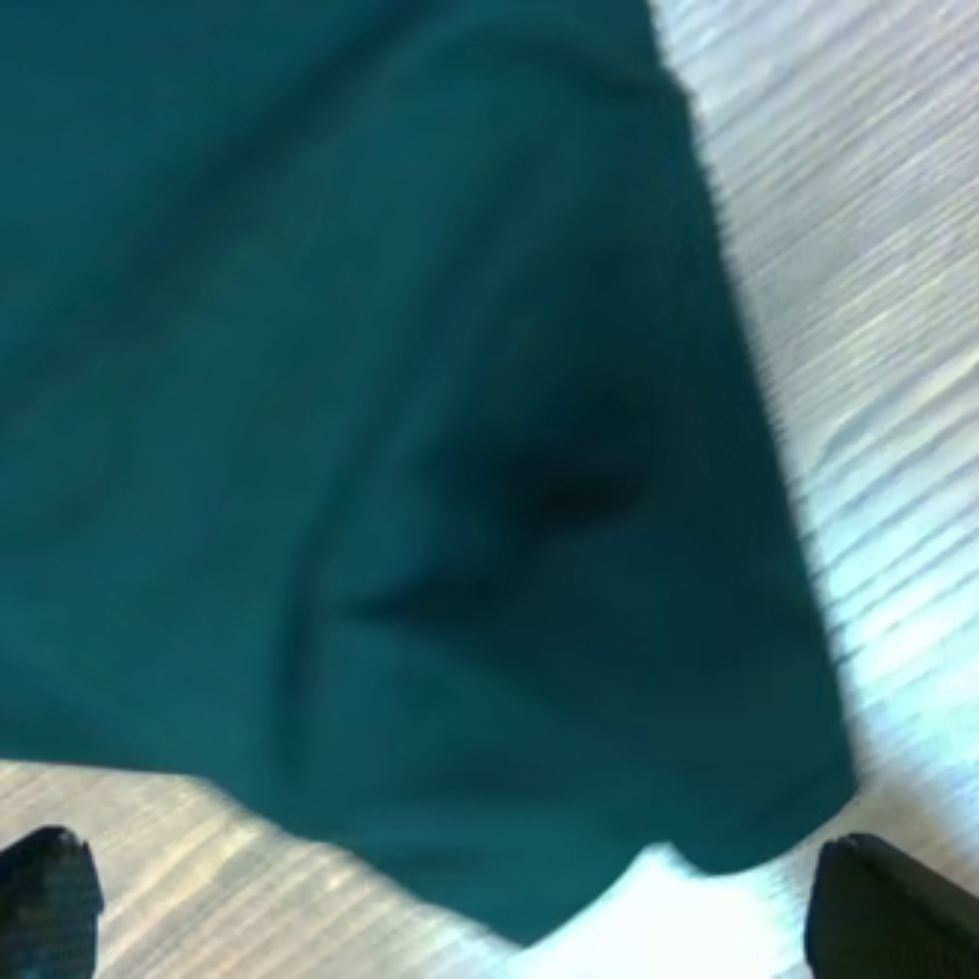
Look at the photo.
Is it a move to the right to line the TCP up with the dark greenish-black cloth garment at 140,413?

No.

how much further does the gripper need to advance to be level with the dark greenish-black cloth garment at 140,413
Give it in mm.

209 millimetres.

